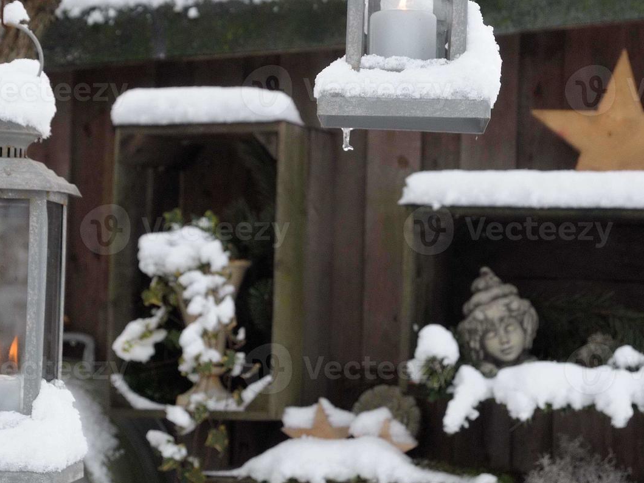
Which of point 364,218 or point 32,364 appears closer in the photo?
point 32,364

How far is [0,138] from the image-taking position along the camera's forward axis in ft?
8.77

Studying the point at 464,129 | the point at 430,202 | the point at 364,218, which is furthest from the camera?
the point at 364,218

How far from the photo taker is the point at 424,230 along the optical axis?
4.84 meters

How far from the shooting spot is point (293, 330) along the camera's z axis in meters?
4.98

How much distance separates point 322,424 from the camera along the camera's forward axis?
4.85 meters

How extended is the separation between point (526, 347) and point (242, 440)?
3.56 ft

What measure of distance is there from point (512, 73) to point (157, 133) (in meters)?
0.91

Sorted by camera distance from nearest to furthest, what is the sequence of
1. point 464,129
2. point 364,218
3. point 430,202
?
point 464,129 < point 430,202 < point 364,218

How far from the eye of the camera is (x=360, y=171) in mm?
5451

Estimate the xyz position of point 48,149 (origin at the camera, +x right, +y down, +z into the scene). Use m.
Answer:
(-0.80, -0.27, 6.12)

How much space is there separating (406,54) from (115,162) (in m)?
2.95

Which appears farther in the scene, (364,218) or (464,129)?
(364,218)

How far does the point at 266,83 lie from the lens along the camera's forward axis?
5649 millimetres

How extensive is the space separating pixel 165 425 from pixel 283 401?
0.91m

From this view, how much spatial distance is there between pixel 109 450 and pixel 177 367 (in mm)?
279

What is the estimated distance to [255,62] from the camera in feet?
18.6

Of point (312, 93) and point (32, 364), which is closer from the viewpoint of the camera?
point (32, 364)

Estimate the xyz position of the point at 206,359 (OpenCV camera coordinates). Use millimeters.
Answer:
(-266, 271, 4798)

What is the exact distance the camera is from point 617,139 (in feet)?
15.6

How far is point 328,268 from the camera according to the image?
5.42 meters

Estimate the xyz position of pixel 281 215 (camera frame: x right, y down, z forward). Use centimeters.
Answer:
(-10, -6, 487)

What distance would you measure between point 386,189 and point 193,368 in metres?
0.83
